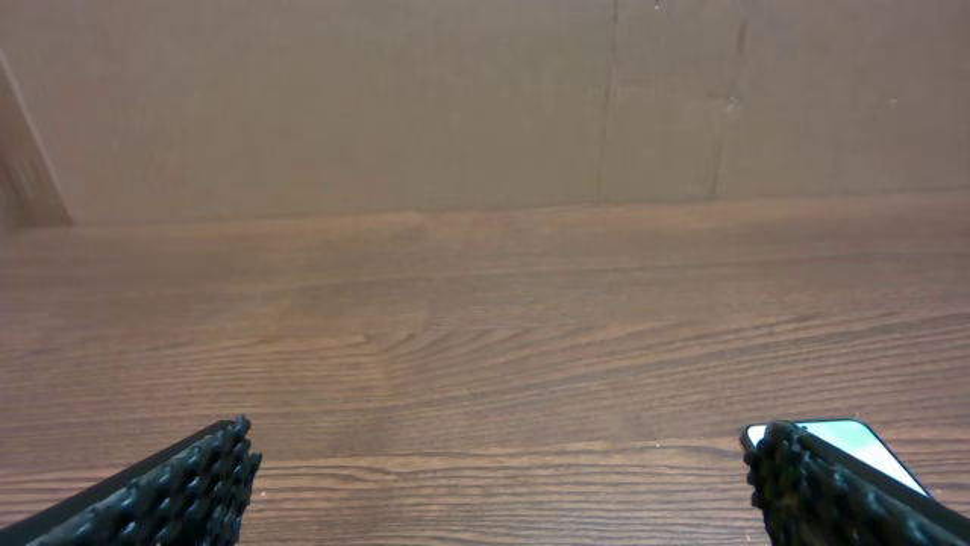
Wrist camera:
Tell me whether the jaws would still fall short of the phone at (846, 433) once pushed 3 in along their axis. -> yep
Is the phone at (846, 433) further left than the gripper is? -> nope
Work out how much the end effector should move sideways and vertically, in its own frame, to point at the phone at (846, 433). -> right: 8.5 in and down: 5.6 in
